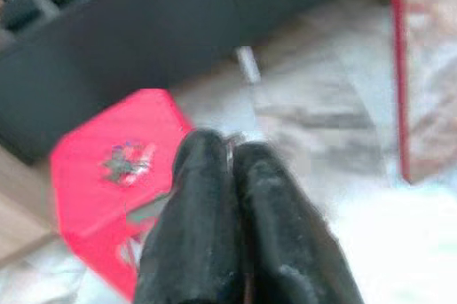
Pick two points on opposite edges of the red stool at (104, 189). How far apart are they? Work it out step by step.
Real size ~ 35.2 cm
Edge pixels: (81, 258), (138, 91)
Apparent size = sqrt((138 - 81)**2 + (258 - 91)**2) = 176 px
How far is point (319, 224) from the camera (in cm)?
6.4
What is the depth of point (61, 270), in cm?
113.0
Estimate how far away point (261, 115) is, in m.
1.245
